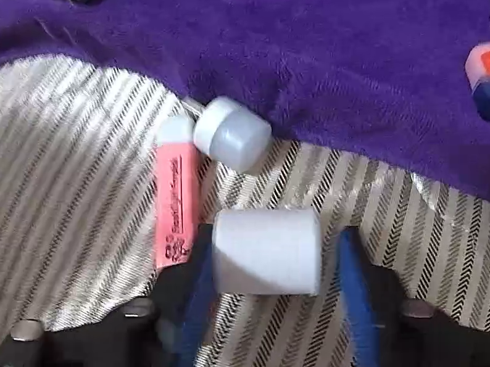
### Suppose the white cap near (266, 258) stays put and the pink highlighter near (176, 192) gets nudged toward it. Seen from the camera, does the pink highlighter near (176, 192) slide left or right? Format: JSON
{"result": "right"}

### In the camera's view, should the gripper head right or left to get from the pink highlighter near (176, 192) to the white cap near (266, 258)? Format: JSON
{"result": "right"}

